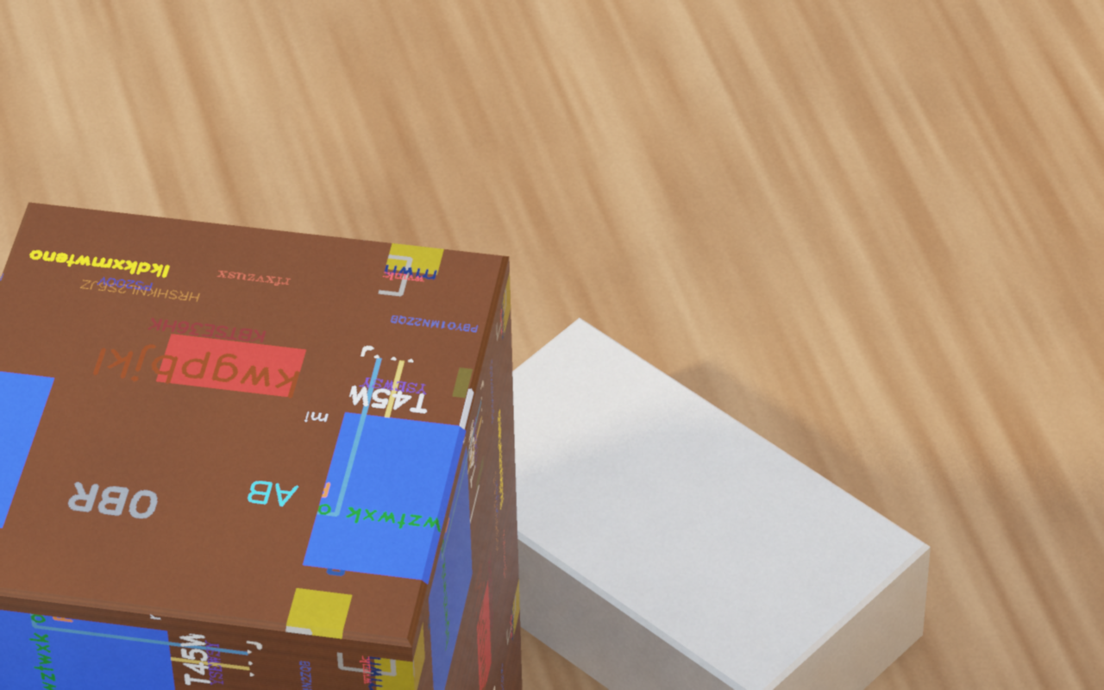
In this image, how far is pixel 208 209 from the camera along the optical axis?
2.439ft

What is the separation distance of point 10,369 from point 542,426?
143 mm

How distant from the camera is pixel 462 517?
54.7 cm

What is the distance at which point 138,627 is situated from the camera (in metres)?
0.522

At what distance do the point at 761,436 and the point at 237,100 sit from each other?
0.485 ft

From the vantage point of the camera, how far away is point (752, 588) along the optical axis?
0.647m

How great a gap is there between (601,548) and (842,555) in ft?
0.130

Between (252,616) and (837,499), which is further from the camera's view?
(837,499)

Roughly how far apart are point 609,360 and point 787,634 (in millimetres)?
67

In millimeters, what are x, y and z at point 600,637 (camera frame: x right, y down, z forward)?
(8, 48, 655)

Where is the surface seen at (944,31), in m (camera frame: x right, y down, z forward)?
(0.077, -0.061, 0.774)

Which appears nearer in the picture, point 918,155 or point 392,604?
point 392,604

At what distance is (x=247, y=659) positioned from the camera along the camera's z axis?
52.3 centimetres

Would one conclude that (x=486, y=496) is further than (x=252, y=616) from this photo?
Yes

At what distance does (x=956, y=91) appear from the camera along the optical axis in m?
0.763

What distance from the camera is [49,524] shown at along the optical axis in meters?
0.529

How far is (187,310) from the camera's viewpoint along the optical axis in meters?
0.556
